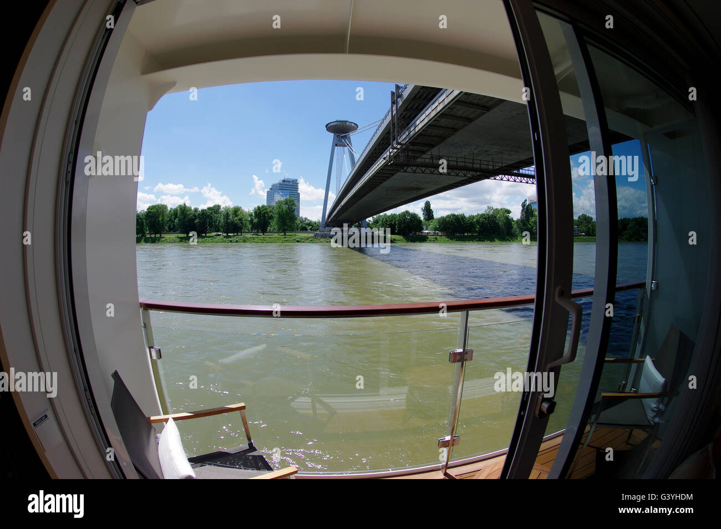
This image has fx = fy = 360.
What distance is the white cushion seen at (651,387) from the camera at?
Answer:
About 2.21 m from the camera.
